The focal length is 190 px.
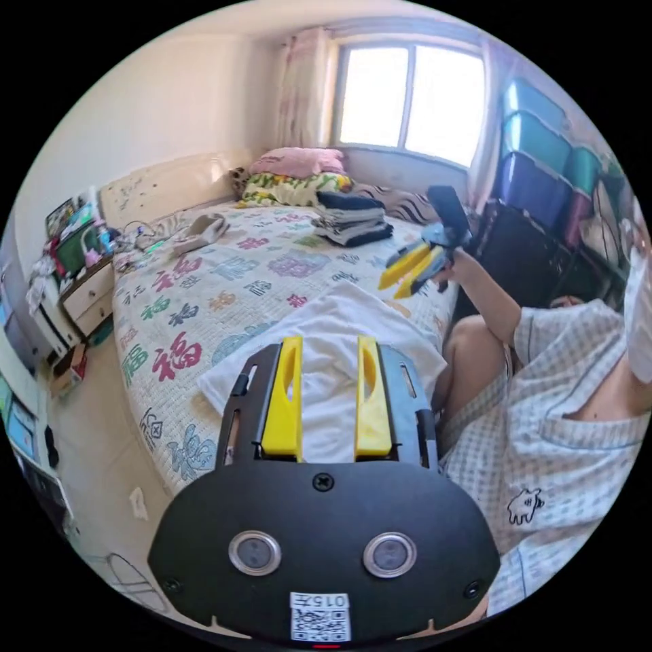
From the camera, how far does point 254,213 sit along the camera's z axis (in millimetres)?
1080

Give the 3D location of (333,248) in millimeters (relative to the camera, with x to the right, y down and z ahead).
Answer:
(15, -306, 660)

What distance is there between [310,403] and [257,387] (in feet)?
0.67

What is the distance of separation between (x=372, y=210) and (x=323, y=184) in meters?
0.79

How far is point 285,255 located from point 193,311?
1.145 feet

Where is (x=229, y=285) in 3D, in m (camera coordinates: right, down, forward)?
(-0.270, -0.124, 0.464)

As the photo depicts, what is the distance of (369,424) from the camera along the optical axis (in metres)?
0.07

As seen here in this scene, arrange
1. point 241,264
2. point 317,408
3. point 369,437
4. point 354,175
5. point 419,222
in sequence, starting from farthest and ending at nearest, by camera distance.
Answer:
point 354,175 > point 419,222 > point 241,264 > point 317,408 > point 369,437

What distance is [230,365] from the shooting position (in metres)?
0.31

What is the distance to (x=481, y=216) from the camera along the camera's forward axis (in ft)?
2.89

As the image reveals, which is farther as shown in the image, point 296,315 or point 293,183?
point 293,183

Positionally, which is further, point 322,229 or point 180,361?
point 322,229

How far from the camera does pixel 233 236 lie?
0.77m

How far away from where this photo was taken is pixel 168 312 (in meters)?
0.40

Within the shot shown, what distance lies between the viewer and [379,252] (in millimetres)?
668

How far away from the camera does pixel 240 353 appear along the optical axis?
12.89 inches

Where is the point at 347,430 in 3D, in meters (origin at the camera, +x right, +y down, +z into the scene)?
(0.025, 0.136, 0.240)

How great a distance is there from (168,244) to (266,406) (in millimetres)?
1239

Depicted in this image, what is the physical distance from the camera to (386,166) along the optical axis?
4.137 feet

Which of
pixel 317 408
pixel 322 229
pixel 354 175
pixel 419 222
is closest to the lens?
pixel 317 408

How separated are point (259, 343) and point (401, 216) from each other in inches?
54.06

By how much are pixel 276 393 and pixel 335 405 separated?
20.8 centimetres
